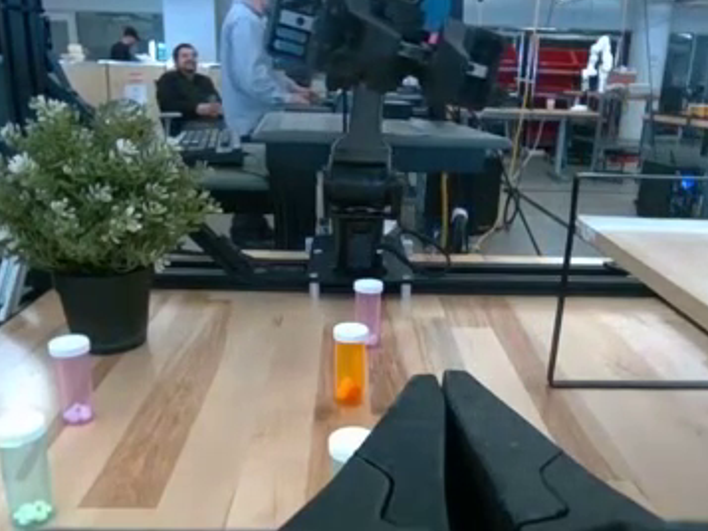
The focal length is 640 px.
Which of the two, pixel (x=270, y=310) or the orange bottle, is further from the camera? Answer in a sentence. Answer: Pixel (x=270, y=310), it's more distant.
Depth of the plant from the viewer? Roughly is fine. Tell me briefly. Answer: Approximately 21 in.
